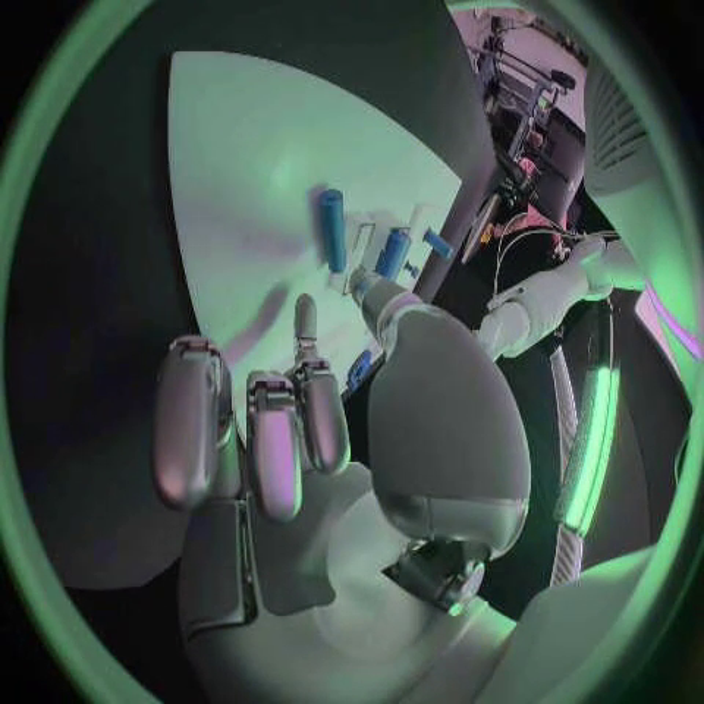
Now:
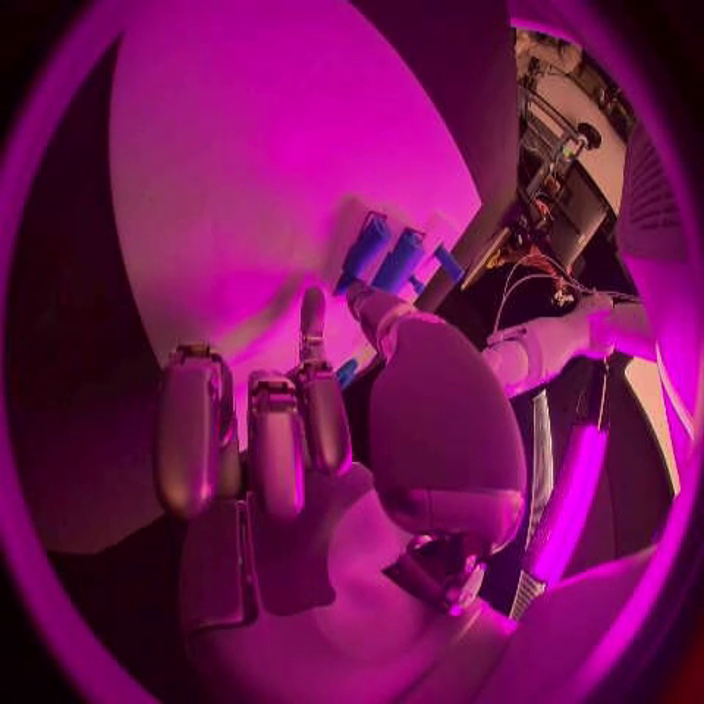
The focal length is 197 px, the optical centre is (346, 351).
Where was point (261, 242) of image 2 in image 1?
[285, 266]
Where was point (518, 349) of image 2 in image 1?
[517, 310]
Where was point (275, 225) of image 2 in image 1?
[293, 251]
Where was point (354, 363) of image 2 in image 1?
[368, 352]
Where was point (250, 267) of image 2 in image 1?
[278, 286]
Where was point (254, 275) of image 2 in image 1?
[282, 291]
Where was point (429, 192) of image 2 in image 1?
[407, 191]
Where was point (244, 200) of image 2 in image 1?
[271, 239]
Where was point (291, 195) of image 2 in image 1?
[302, 228]
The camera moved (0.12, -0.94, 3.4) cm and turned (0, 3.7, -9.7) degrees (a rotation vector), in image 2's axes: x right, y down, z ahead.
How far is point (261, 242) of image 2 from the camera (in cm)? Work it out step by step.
Match in image 1: (285, 266)
Lens distortion: too large to triangulate
Depth by eye ~ 8.4 cm
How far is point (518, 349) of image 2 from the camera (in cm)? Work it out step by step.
Match in image 1: (517, 310)
Lens distortion: too large to triangulate
Depth by eye ~ 29.6 cm
